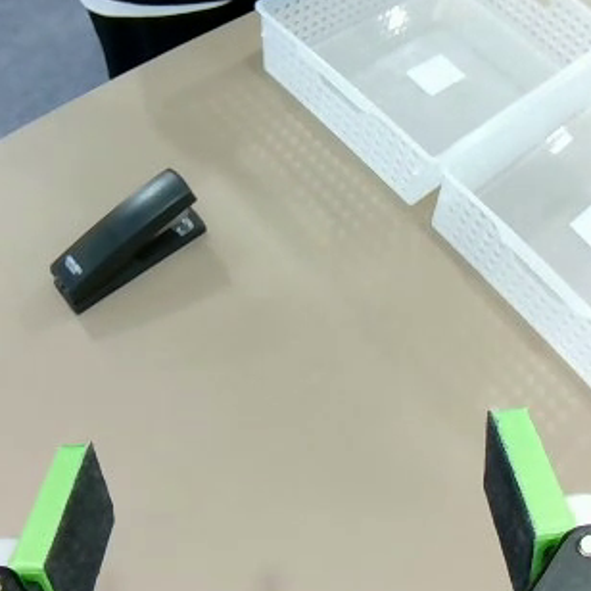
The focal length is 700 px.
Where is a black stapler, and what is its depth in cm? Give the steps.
Pixel: (154, 221)
Opposite edges: (56, 286), (192, 196)
Size in pixels = √((192 - 56)² + (286 - 196)²) = 163 px
Real size ≈ 11.4 cm
Distance = focal length · real size / size in pixels = 700 · 11.4 / 163 = 49.0 cm
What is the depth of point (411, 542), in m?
0.419
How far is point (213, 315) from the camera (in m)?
0.499
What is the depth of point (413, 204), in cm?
55.8
